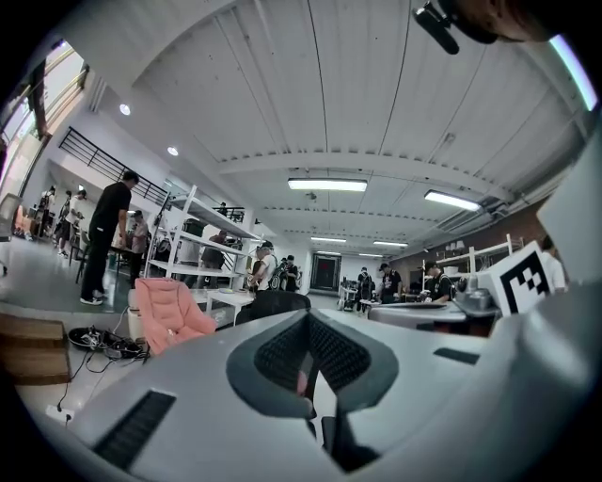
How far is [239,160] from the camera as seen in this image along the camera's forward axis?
6.899 feet

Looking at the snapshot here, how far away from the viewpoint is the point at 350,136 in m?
1.487

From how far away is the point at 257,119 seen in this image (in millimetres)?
1383

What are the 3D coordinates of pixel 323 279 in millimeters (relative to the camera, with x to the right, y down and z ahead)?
(767, 1514, 5180)

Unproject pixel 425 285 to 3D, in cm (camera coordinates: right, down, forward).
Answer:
(378.4, 144.7, 345.5)

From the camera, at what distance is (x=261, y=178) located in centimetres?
259.2

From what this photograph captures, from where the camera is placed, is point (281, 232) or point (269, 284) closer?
point (269, 284)

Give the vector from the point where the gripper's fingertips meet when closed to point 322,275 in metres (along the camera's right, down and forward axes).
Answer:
(0.724, 1.318, 5.088)

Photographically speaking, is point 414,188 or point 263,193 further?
point 263,193

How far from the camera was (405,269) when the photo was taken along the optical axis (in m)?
4.742

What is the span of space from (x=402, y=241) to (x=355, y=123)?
15.606 feet

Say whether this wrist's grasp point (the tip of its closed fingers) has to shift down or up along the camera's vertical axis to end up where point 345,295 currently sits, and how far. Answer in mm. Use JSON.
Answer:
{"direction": "down", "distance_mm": 1996}

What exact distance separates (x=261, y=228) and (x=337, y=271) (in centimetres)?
342.9

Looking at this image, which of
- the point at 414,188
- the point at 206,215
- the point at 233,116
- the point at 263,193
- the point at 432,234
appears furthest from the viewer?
the point at 432,234

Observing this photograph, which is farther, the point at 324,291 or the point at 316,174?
the point at 324,291

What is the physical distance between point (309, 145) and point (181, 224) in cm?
187.4

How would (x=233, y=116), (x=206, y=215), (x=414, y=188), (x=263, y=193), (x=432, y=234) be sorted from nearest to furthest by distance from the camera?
(x=233, y=116) → (x=206, y=215) → (x=414, y=188) → (x=263, y=193) → (x=432, y=234)

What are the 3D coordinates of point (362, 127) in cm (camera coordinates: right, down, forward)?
(69.9, -129.9, 133.6)

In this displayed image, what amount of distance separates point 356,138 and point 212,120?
6.194 ft

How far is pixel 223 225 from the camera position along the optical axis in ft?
7.645

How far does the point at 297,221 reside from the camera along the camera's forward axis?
4.577m

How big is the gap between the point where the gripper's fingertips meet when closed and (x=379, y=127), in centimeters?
198.3

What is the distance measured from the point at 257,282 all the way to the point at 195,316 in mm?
924

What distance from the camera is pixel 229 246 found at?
257.9 cm

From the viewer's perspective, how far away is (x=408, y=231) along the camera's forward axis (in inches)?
153.85

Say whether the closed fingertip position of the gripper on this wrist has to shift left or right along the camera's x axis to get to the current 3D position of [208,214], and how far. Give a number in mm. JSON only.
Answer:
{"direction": "left", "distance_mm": 1369}

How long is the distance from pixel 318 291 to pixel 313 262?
45.86 inches
